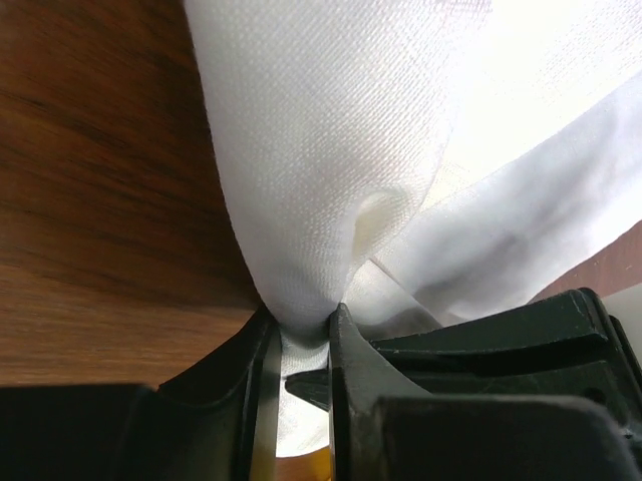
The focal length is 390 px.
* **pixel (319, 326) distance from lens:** 0.133 metres
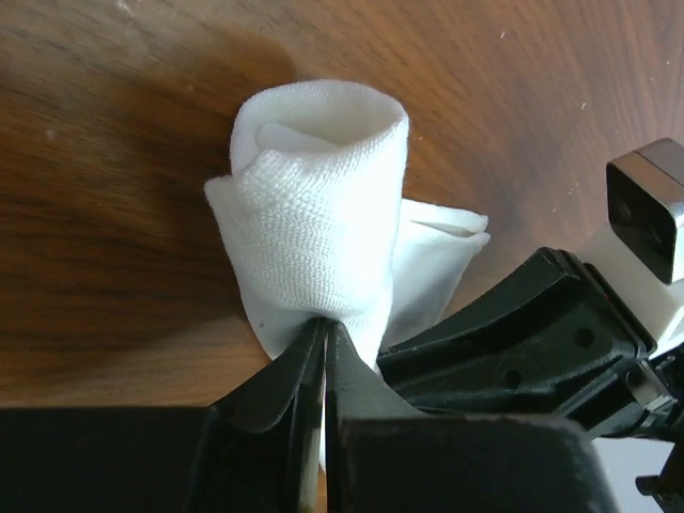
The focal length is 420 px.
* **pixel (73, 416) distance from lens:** 0.033 metres
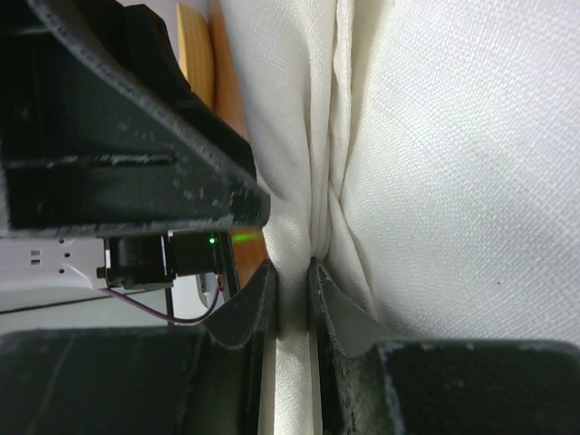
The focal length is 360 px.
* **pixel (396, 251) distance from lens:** 0.106 metres
